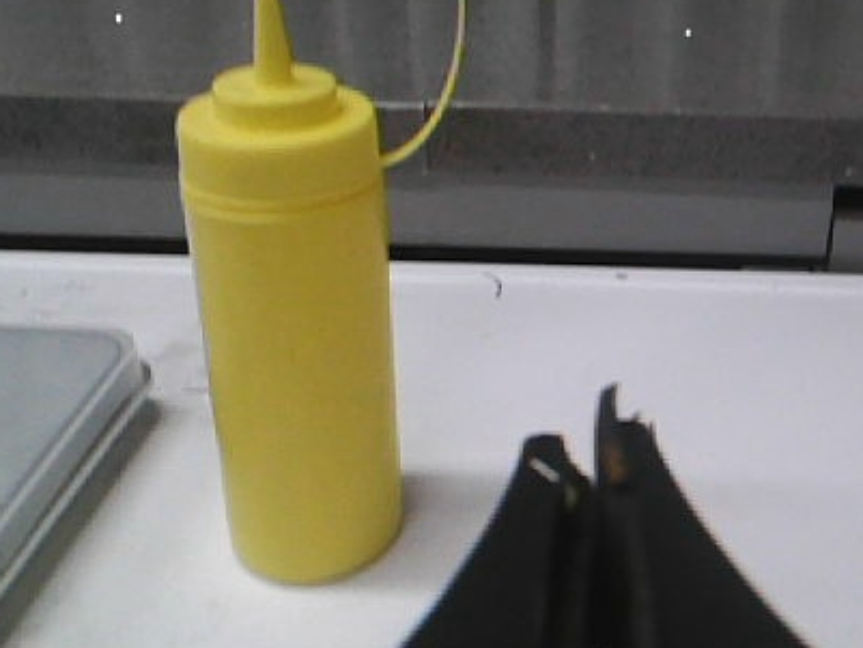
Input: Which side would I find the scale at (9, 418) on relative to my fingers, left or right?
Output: I'm going with left.
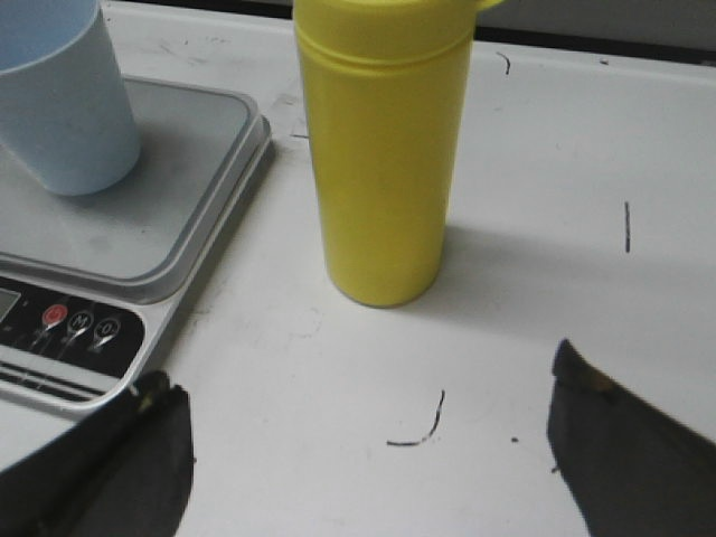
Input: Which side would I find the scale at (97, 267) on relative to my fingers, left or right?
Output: I'm going with left.
